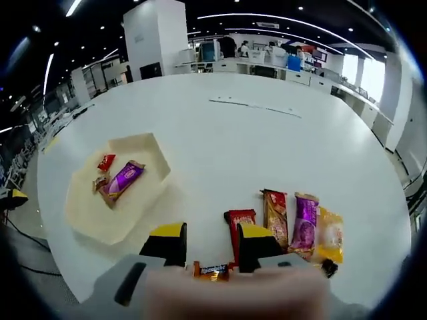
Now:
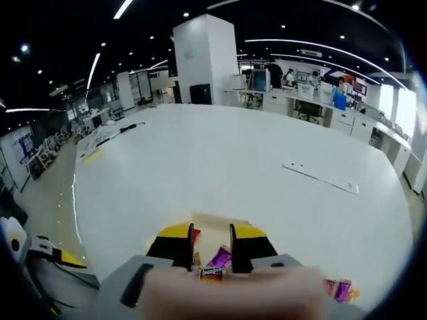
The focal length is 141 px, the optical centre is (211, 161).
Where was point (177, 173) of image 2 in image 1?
[111, 126]
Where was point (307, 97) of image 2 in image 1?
[259, 61]
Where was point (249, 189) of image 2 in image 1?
[169, 119]
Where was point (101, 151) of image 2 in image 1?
[58, 138]
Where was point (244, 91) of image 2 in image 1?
[194, 64]
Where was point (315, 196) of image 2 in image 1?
[243, 115]
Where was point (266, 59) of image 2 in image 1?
[221, 34]
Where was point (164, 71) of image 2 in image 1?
[117, 60]
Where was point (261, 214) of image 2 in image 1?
[176, 133]
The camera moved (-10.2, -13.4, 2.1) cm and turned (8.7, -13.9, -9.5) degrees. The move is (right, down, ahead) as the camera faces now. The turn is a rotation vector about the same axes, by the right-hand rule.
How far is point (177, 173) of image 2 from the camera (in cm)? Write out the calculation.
Match in image 1: (111, 126)
Lens distortion: too large to triangulate
Depth ~ 42.5 cm
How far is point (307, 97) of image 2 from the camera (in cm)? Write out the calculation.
Match in image 1: (259, 61)
Lens distortion: too large to triangulate
Depth ~ 159.5 cm
